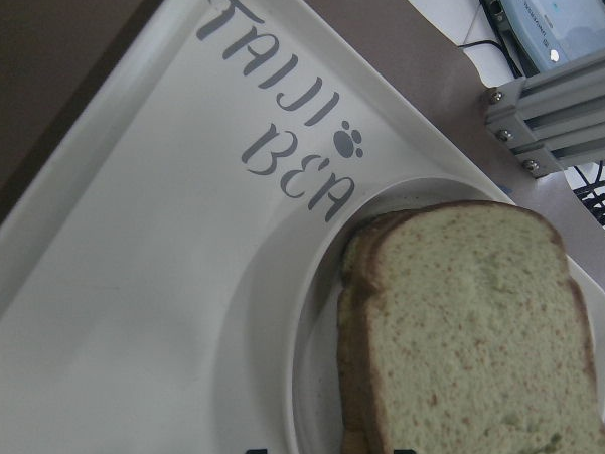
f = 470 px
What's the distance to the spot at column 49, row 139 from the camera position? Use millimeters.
171

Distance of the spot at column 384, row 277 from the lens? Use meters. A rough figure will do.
0.19

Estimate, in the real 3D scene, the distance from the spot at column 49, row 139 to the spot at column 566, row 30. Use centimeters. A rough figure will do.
56

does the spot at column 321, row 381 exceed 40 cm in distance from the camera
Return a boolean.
false

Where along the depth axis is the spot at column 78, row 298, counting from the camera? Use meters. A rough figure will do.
0.17

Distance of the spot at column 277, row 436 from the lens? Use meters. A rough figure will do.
0.20

